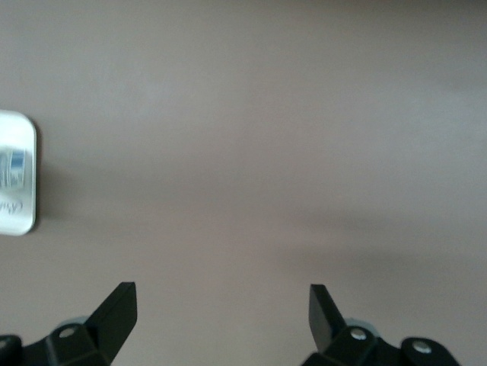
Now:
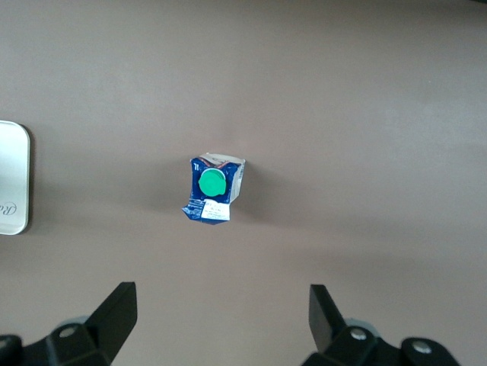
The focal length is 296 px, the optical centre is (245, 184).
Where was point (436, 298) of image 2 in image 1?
[460, 295]
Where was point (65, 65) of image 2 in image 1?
[73, 54]
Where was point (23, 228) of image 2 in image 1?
[29, 228]
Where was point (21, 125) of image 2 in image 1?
[27, 116]
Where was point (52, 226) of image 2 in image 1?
[60, 224]
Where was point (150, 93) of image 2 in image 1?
[163, 84]
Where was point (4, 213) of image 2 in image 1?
[10, 212]
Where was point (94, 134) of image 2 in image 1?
[104, 127]
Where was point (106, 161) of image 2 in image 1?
[117, 155]
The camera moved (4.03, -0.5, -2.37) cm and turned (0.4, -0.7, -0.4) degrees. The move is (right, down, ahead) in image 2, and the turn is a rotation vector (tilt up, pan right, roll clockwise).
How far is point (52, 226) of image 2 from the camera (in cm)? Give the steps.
Same point in image 1: (60, 224)
Lens distortion: small
With the camera's turn undone = (60, 224) rotated by (-0.4, 0.7, 0.4) degrees = (65, 225)
Disparity in x = 65 - 52 = 13 px
Pixels from centre = 65 - 245 = -180 px
Depth = (focal length · move right - pixels from centre · move ahead) / disparity = (296 · 4.03 - (-180) · (-2.37)) / 13 = (1192.88 - 426.6) / 13 = 766.28 / 13 = 58.9 cm
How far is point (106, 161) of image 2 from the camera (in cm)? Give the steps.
Same point in image 1: (117, 155)
Lens distortion: small
With the camera's turn undone = (117, 155) rotated by (-0.4, 0.7, 0.4) degrees = (122, 156)
Disparity in x = 122 - 106 = 16 px
Pixels from centre = 122 - 245 = -123 px
Depth = (focal length · move right - pixels from centre · move ahead) / disparity = (296 · 4.03 - (-123) · (-2.37)) / 16 = (1192.88 - 291.51) / 16 = 901.37 / 16 = 56.3 cm
